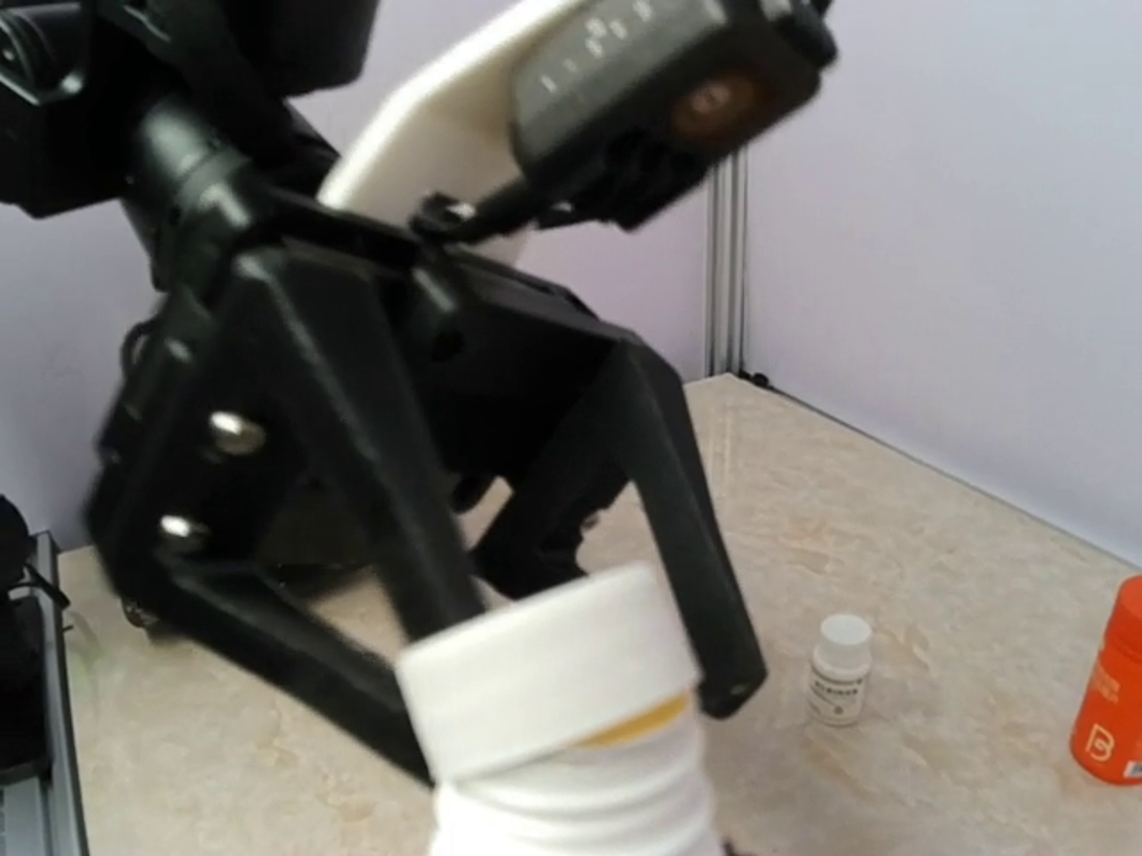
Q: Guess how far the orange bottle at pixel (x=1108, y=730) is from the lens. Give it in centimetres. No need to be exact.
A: 43
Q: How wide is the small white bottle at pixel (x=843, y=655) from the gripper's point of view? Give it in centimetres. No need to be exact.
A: 3
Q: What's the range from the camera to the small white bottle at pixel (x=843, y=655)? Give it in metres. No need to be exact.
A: 0.48
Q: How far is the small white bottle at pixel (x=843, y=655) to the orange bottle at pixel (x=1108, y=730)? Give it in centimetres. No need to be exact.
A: 15
